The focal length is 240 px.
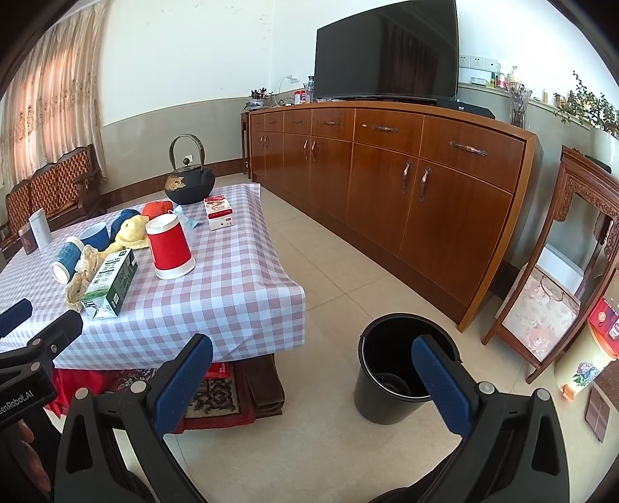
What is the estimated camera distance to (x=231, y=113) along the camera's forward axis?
2.246m

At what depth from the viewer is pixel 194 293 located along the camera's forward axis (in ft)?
0.930

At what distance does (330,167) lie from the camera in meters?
1.218

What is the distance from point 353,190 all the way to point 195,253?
933 millimetres

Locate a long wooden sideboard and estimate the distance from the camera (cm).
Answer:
(406, 182), 84.3 cm

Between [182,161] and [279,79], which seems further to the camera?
[182,161]

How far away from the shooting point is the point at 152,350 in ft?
0.912

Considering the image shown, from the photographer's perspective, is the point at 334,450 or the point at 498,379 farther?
the point at 498,379

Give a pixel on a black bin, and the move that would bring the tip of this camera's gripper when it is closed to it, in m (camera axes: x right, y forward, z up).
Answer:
[395,372], offset (0.248, 0.506, -0.280)

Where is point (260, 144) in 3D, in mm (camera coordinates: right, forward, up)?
(-472, 1927, 1118)

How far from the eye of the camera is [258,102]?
210.6 cm

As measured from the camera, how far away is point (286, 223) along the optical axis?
1.511 m

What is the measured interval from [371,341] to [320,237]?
904 mm

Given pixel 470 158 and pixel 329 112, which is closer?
pixel 470 158

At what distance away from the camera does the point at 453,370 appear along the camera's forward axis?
72 mm

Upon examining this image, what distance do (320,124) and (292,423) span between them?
1.371 m

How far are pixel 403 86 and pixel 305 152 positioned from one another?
0.731 metres

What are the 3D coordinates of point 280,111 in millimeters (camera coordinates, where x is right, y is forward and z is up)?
(-236, 1471, 1143)

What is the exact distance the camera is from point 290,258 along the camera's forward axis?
1.181 metres
